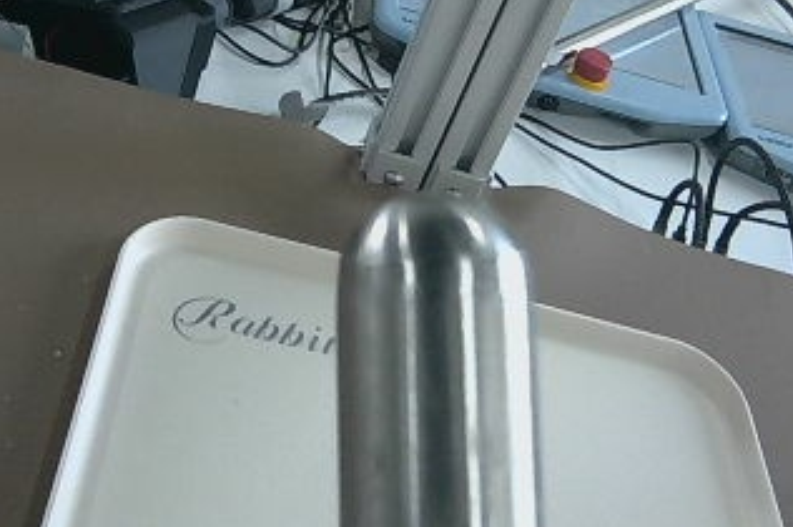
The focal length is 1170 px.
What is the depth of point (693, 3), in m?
1.061
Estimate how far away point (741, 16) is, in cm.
115.1
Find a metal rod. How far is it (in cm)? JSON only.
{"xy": [435, 345], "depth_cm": 11.2}
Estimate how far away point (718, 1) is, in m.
1.164
